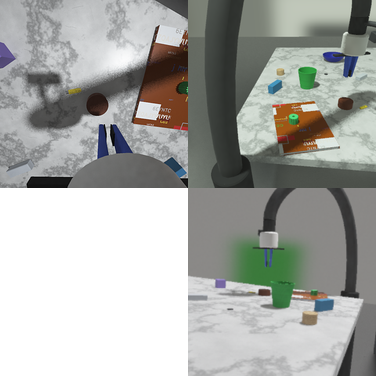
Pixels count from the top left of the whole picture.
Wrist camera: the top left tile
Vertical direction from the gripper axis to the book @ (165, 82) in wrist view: up
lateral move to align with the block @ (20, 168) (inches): 9 left
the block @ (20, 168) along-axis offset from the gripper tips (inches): 4
